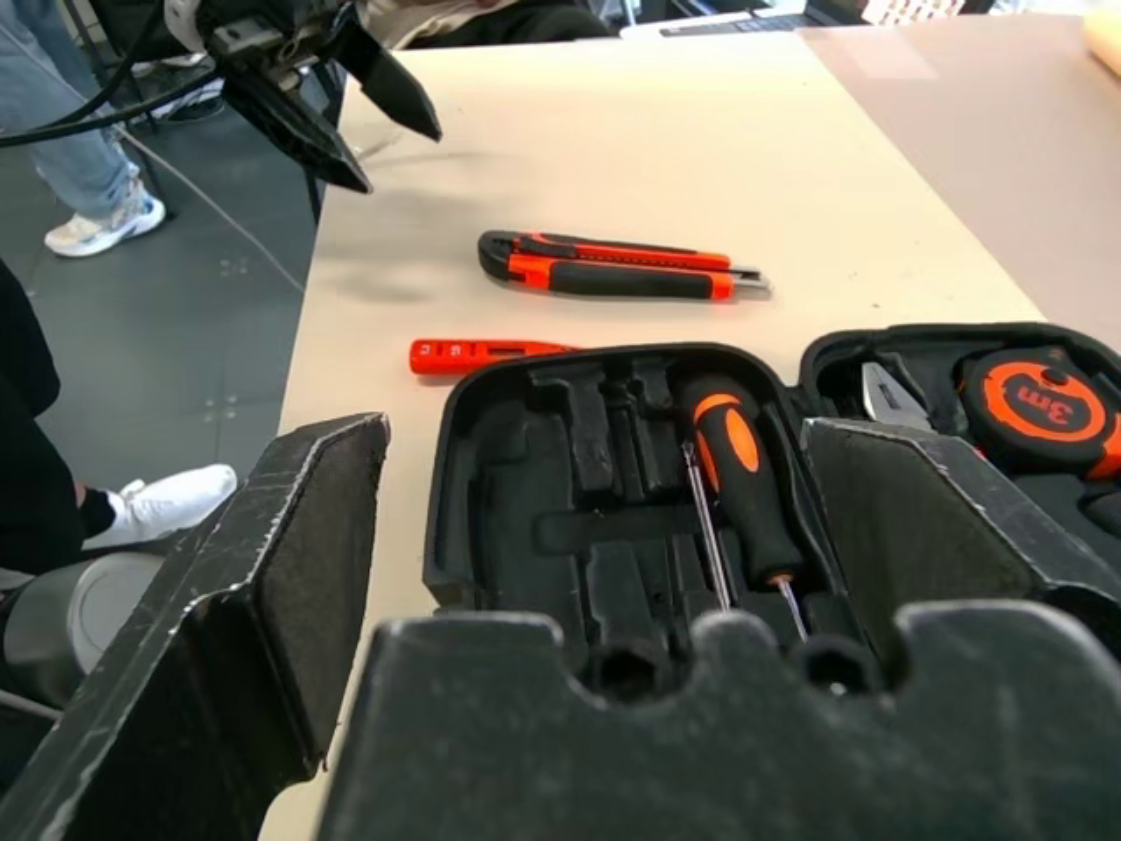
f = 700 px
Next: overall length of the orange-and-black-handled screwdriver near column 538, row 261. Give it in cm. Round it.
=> 15
